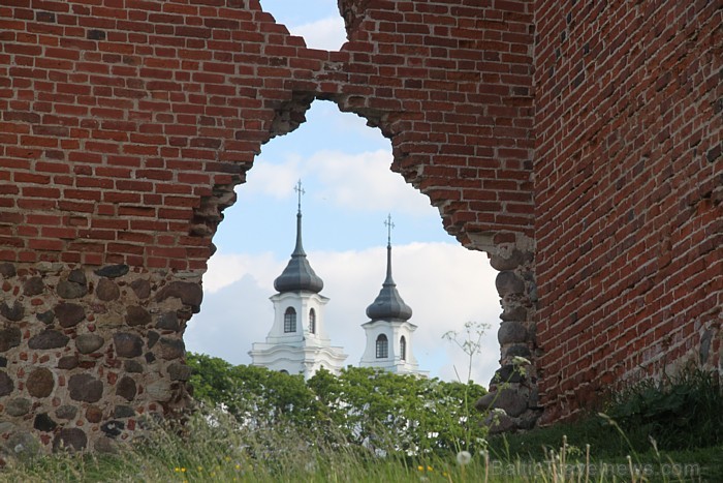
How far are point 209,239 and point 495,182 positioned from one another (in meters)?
2.30

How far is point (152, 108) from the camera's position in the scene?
15.1 m

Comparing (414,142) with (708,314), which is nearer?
(708,314)

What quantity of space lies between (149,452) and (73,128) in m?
2.59

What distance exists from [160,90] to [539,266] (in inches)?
126

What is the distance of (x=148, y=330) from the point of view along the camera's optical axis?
14707 millimetres

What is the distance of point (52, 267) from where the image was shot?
14.6 metres

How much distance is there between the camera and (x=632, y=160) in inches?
521

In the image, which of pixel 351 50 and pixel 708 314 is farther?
pixel 351 50

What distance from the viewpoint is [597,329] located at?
45.6 feet

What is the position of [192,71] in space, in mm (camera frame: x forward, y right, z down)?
(15274, -1286, -1290)

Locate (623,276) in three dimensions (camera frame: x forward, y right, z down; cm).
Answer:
(1335, 174, 23)

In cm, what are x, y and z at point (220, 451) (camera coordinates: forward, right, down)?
(1169, -82, 122)

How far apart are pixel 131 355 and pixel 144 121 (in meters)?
1.79

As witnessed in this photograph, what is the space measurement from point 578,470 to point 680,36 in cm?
460

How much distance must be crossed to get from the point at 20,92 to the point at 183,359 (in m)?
2.32

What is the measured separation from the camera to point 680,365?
1203 centimetres

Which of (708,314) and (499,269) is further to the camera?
(499,269)

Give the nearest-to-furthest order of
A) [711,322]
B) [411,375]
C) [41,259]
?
1. [711,322]
2. [41,259]
3. [411,375]

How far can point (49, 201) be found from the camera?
14.7m

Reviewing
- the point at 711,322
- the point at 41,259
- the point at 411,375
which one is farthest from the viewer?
the point at 411,375

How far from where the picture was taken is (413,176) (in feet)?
51.7

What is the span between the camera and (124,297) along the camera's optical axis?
48.2ft
